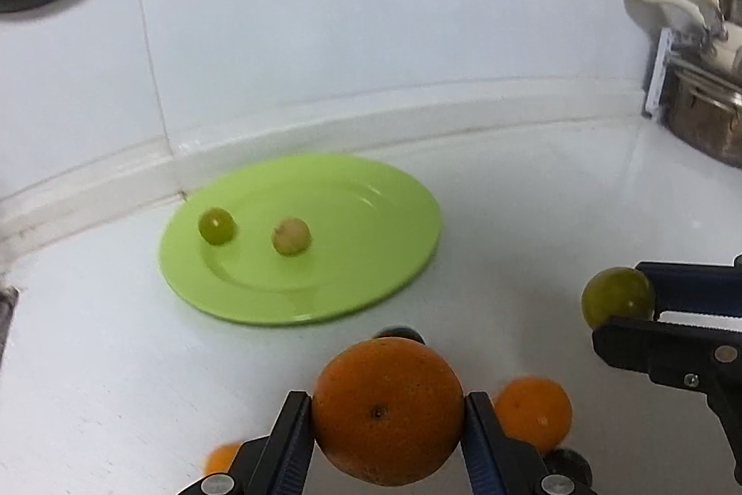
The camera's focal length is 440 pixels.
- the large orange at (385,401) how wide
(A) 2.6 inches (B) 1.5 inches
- (B) 1.5 inches
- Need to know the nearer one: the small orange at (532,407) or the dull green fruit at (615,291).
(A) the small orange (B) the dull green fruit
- (B) the dull green fruit
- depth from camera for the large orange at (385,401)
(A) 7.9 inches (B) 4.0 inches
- (B) 4.0 inches
